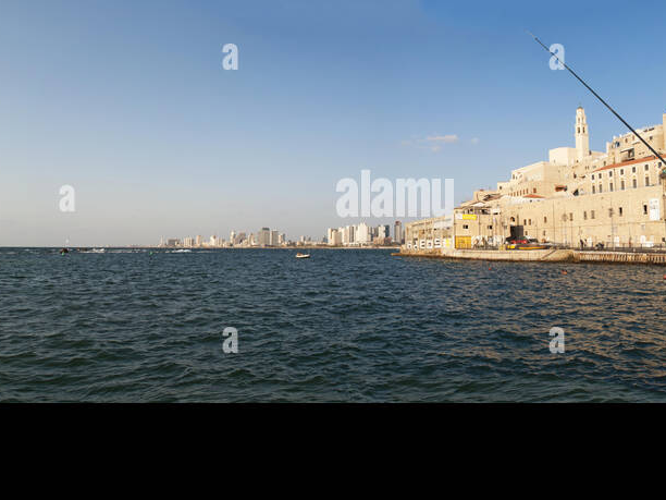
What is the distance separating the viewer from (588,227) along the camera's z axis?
69.4 meters

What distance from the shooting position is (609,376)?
971 centimetres

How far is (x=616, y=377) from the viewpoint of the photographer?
31.5 ft

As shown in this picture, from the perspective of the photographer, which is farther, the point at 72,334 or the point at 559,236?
the point at 559,236

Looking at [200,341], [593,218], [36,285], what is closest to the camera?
[200,341]

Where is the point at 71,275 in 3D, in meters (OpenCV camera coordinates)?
(-22.88, 2.26, 49.17)

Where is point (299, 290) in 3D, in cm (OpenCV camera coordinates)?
(-176, 246, 3164)

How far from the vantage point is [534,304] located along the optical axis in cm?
2169

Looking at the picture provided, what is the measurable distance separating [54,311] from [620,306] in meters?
22.9

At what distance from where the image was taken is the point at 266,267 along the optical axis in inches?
2668

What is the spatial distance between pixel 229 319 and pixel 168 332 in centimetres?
307

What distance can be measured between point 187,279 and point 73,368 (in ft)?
104

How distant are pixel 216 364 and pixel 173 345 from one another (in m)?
2.69

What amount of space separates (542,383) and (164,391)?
7211 mm

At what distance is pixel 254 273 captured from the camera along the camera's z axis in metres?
51.5

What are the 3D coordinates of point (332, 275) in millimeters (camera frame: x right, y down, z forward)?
(323, 2377, 48607)

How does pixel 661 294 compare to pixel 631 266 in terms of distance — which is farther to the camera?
pixel 631 266

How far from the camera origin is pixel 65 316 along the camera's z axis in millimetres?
20220

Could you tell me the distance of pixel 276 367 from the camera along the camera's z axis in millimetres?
11568

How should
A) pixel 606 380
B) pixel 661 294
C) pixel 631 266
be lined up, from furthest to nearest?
pixel 631 266, pixel 661 294, pixel 606 380

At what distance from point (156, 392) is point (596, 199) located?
71.1 m

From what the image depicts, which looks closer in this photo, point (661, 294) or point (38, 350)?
point (38, 350)

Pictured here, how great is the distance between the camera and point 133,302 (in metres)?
25.2
